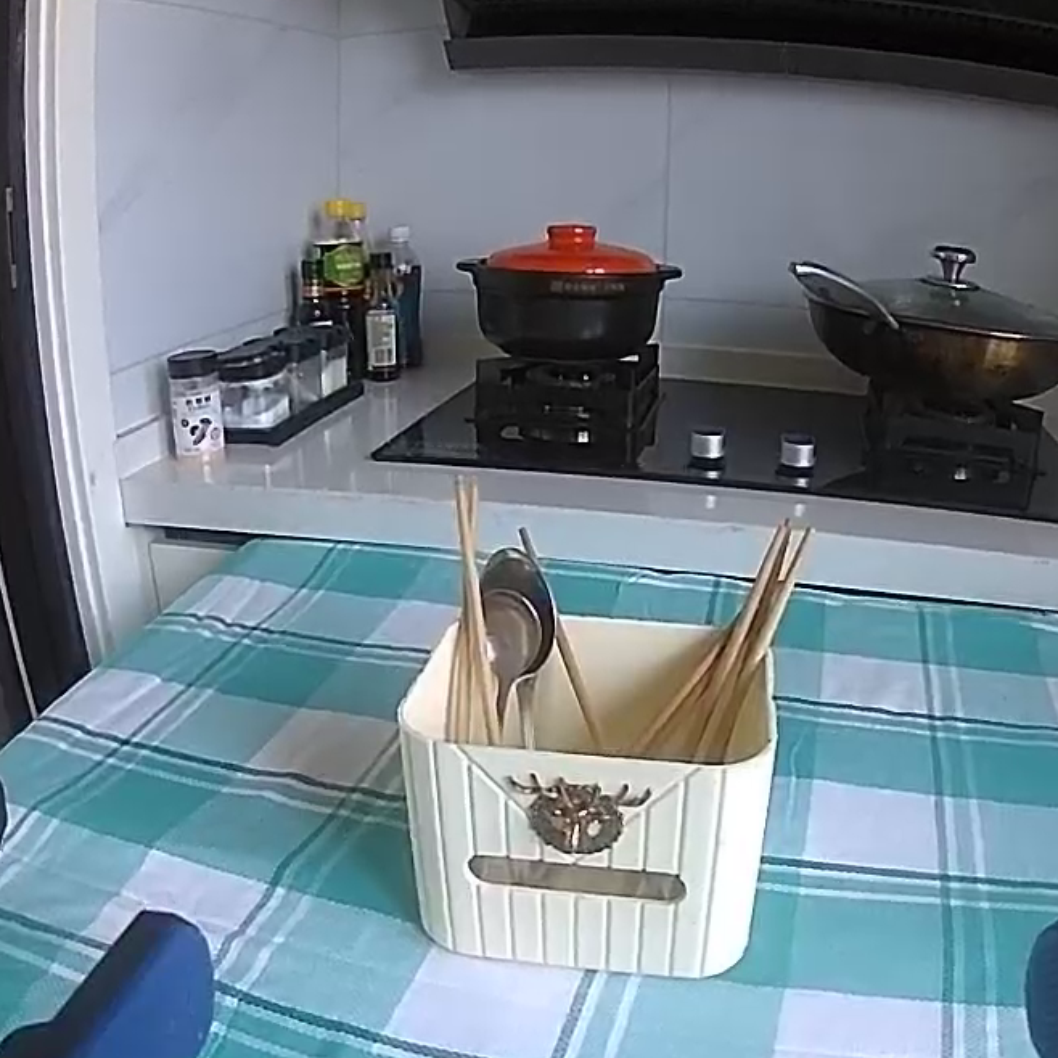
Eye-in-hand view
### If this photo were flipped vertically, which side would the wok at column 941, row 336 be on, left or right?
right

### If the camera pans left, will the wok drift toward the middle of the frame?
no

